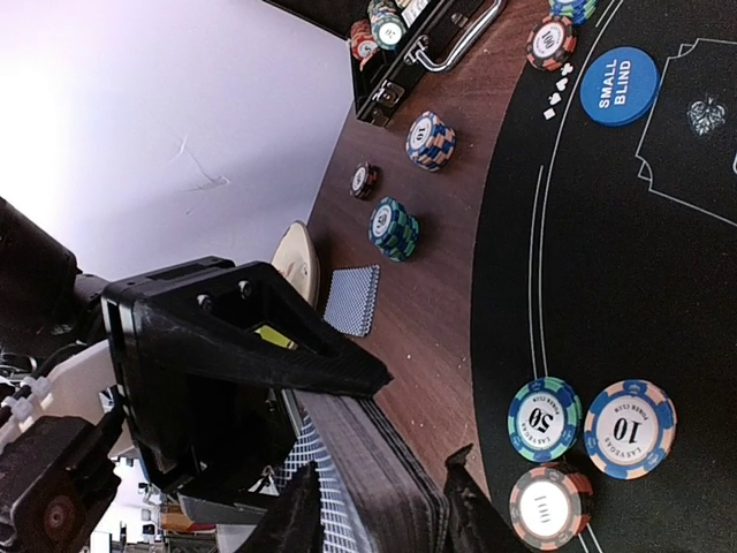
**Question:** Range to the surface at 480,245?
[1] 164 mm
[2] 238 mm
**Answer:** [2] 238 mm

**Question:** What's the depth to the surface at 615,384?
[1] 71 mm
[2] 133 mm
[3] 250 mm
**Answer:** [2] 133 mm

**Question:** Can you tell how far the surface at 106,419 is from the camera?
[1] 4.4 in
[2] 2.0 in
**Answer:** [1] 4.4 in

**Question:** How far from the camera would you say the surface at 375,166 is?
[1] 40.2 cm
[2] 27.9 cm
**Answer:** [1] 40.2 cm

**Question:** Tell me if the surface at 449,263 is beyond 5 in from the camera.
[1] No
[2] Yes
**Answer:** [2] Yes

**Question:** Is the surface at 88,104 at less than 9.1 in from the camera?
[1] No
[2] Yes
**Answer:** [1] No

